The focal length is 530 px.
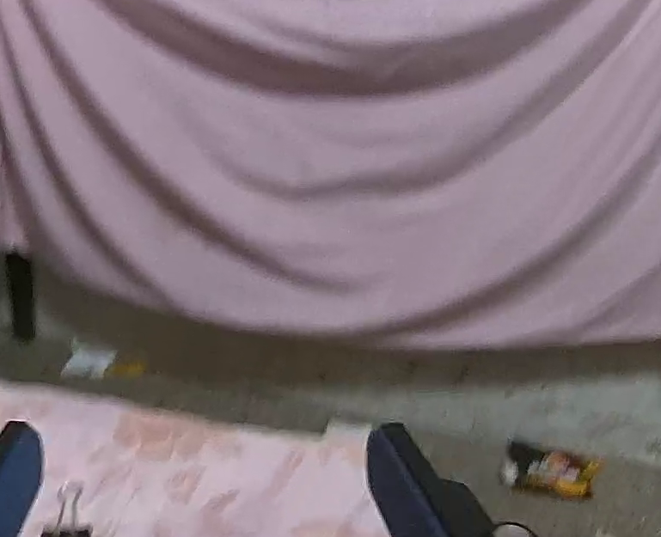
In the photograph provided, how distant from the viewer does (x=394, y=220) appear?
95.2 cm

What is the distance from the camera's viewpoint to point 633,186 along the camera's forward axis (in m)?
0.835

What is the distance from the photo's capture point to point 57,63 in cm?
94.1

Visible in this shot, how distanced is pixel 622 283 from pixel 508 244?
24.3 centimetres

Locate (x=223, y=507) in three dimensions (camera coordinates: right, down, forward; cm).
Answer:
(-4.6, 11.3, 22.9)

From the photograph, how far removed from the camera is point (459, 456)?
1.050 metres

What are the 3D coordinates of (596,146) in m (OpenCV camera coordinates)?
(0.486, -0.213, 0.842)

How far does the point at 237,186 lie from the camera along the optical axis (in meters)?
0.974

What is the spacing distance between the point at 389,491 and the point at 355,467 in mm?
193

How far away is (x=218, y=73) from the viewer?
0.952m

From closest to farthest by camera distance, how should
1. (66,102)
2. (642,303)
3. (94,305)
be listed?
(642,303), (66,102), (94,305)

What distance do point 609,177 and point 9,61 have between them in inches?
48.21

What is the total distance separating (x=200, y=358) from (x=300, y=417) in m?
0.276

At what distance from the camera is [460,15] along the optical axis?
2.745ft

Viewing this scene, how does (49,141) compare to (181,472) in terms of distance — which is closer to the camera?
(181,472)

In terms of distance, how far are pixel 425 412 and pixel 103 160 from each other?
87.1 cm

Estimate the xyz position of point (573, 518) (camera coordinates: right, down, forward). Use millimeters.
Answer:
(512, 470, 887)

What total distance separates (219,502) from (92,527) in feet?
0.206

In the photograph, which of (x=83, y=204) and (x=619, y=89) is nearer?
(x=619, y=89)

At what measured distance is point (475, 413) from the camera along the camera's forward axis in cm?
110.8

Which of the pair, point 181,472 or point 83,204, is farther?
point 83,204

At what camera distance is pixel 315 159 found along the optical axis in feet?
3.134

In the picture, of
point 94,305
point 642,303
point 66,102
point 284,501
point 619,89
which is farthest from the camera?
point 94,305
